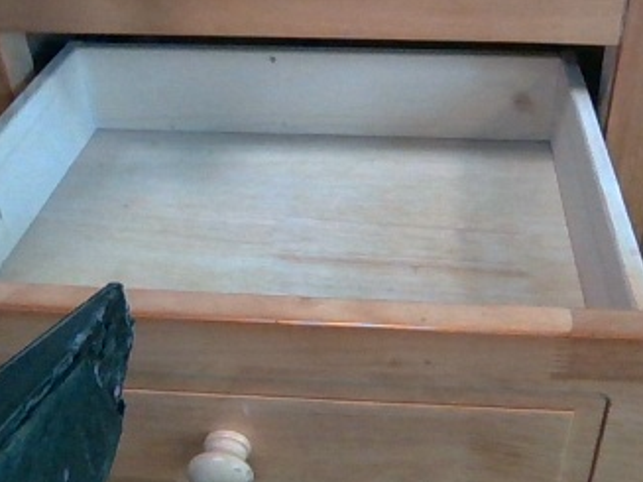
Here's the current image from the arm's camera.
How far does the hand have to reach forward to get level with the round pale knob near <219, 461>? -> 11.6 centimetres.
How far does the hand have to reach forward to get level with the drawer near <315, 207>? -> 32.5 centimetres.
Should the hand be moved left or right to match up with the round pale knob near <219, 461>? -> Left.
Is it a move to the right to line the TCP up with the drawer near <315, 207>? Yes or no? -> No.
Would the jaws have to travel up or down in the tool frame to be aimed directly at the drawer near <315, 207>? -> Down.
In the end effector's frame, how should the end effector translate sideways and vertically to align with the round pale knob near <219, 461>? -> Left by 6.7 centimetres / down by 18.7 centimetres.
